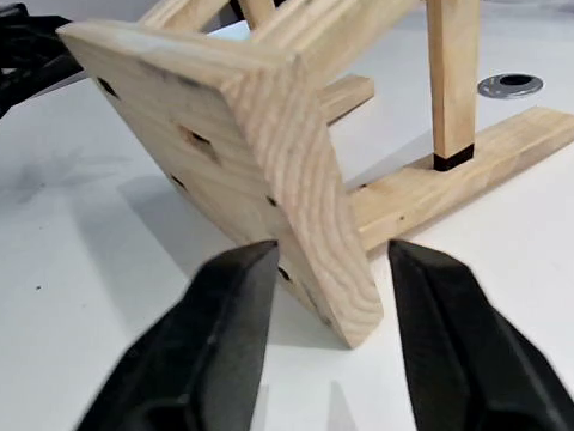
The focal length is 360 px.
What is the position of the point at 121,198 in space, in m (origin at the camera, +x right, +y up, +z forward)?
(-0.152, 0.015, 0.354)

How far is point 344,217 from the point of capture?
14.0 centimetres

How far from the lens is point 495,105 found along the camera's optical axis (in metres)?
0.319

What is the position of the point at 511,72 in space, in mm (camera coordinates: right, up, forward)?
(234, 149, 371)

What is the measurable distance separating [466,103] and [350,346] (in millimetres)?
154

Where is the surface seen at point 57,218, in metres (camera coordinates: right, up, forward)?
(-0.206, -0.004, 0.350)

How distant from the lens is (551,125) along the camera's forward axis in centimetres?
24.7

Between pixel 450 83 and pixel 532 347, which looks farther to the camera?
pixel 450 83

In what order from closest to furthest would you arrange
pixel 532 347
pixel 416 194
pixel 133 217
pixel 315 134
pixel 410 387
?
pixel 532 347, pixel 410 387, pixel 315 134, pixel 416 194, pixel 133 217

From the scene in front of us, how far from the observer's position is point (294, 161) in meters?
0.120

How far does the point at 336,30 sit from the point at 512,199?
0.170 meters

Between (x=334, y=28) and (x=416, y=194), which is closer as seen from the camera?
(x=334, y=28)

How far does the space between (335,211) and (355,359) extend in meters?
0.080

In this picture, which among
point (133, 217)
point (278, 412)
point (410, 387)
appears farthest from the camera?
point (133, 217)

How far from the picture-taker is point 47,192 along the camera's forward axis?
0.400 meters

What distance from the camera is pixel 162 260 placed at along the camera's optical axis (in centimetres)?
26.5

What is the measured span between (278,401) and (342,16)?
160mm

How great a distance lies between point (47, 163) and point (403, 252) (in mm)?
493

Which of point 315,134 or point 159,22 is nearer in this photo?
point 315,134

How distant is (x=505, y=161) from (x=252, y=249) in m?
0.209

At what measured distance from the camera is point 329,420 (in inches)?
5.93

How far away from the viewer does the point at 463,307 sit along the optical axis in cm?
6.1

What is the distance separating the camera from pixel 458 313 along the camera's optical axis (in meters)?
0.059
